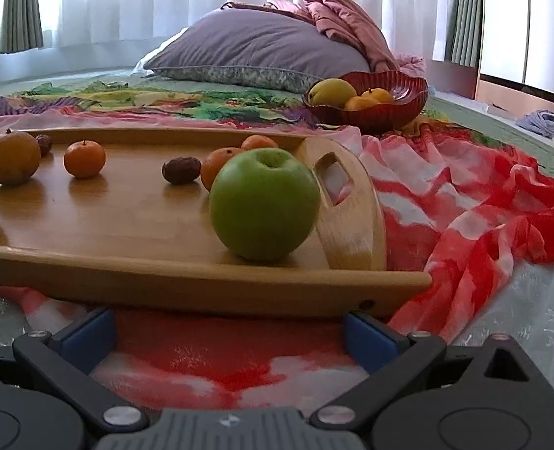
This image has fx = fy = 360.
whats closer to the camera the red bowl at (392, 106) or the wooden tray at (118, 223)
the wooden tray
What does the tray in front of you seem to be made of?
Wood
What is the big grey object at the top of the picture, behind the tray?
A pillow or cushion
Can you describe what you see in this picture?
A tray holding a green apple and other small fruits sits on a red and white cloth in front of my gripper, with a red bowl of fruit and a grey pillow in the background.
